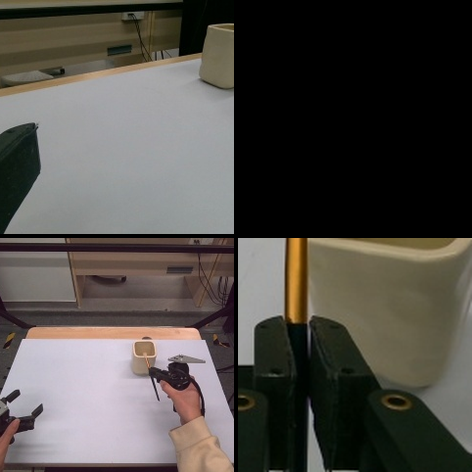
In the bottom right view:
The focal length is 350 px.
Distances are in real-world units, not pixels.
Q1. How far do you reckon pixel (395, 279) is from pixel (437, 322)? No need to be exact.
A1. approximately 0.03 metres

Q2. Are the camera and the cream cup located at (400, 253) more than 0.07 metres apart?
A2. yes

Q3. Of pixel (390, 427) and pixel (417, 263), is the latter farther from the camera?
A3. yes

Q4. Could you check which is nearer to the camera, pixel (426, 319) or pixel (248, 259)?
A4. pixel (426, 319)

